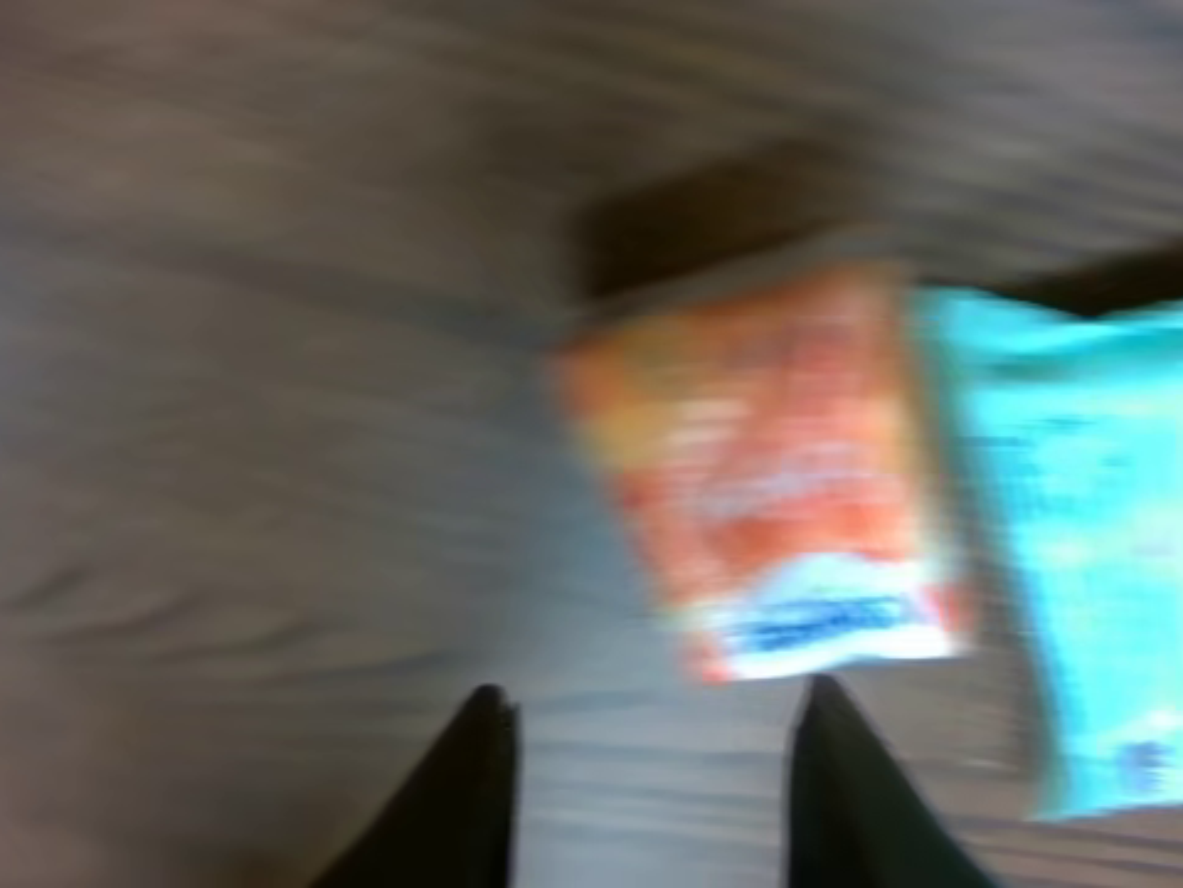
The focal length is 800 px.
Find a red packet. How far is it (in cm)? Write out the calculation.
Location: (740, 395)
Opposite edges: (624, 514), (929, 452)
Apparent size = √((929 - 624)² + (514 - 452)²) = 311 px
Physical size ≈ 4.9 cm
Depth = focal length × physical size / apparent size = 800 × 4.9 / 311 = 12.6 cm
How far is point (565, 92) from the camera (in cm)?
12.8
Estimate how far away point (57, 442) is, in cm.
17.6
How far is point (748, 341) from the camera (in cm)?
11.7
